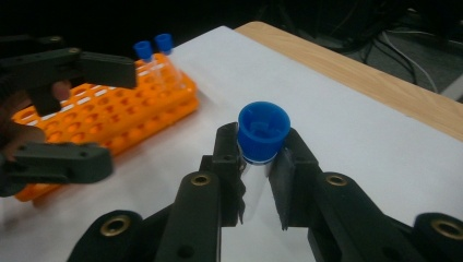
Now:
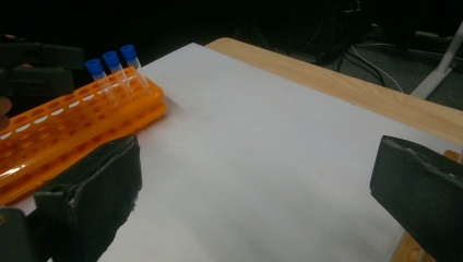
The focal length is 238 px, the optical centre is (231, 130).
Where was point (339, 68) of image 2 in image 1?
[366, 56]
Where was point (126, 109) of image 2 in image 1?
[156, 105]
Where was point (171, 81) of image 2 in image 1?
[201, 70]
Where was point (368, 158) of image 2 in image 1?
[428, 185]
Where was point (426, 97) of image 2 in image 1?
[461, 95]
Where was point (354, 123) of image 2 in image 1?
[409, 140]
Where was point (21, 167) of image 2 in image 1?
hidden
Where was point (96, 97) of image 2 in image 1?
hidden
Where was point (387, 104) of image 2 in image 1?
[445, 116]
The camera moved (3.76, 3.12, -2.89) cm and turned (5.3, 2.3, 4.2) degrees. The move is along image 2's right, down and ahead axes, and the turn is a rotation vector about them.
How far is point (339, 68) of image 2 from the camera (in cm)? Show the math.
Match in image 1: (366, 56)
Lens distortion: small
With the camera's turn undone = (366, 56) rotated by (-5.3, -2.3, -4.2) degrees = (346, 72)
Shift in x = 346 - 339 = 7 px, too small to triangulate
Depth by eye ~ 156.0 cm
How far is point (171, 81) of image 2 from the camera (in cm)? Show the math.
Match in image 1: (201, 70)
Lens distortion: small
With the camera's turn undone = (201, 70) rotated by (-5.3, -2.3, -4.2) degrees = (188, 95)
Shift in x = 188 - 171 = 17 px
Pixels from centre = 188 - 231 = -43 px
Depth = (focal length * move right - pixels from centre * move ahead) / shift = (238 * 3.76 - (-43) * (-2.89)) / 17 = (894.88 - 124.27) / 17 = 770.61 / 17 = 45.3 cm
